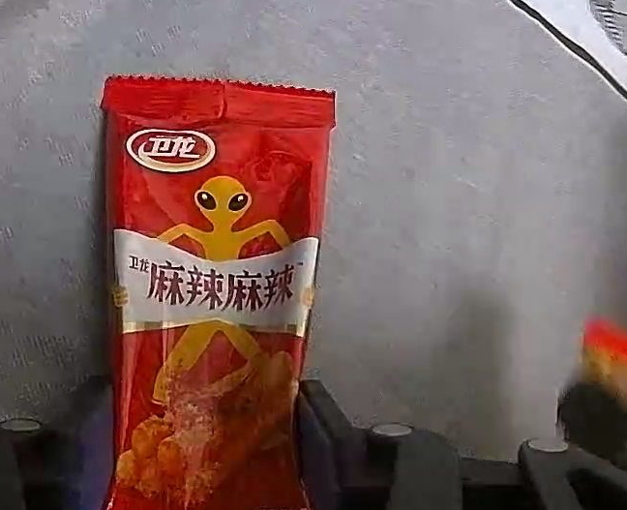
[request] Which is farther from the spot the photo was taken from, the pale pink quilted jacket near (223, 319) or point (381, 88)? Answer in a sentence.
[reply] I can't answer that: there isn't a pale pink quilted jacket in the photo.
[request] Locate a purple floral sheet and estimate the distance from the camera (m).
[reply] I don't see the purple floral sheet anywhere in the frame.
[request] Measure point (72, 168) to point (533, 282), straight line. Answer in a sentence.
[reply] I'd say 0.161 m.
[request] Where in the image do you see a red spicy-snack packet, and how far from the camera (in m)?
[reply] (216, 341), 0.153 m
